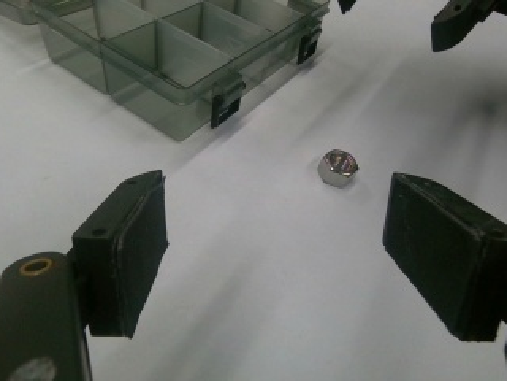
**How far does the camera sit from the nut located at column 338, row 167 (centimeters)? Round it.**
21cm.

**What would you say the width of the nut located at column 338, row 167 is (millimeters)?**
24mm.

